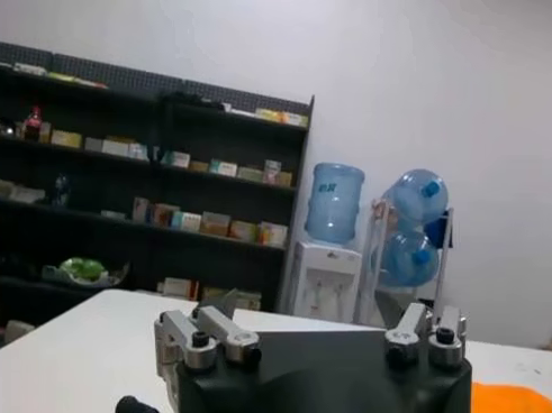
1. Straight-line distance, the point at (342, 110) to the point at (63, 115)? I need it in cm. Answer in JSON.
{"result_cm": 159}
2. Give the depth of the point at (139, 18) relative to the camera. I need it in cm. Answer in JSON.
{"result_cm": 219}
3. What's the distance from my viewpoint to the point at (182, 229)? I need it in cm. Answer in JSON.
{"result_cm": 200}
